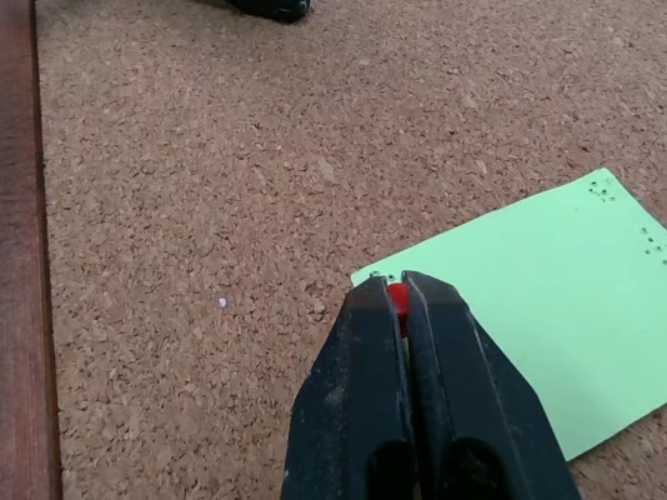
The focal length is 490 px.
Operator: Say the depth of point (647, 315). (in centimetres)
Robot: approximately 10.3 cm
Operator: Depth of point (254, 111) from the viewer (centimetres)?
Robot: approximately 14.1 cm
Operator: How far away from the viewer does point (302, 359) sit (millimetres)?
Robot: approximately 101 mm
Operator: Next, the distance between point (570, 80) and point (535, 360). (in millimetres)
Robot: approximately 93 mm
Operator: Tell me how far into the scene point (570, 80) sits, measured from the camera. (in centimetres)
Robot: approximately 14.6 cm
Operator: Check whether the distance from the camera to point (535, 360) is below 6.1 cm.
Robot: nope
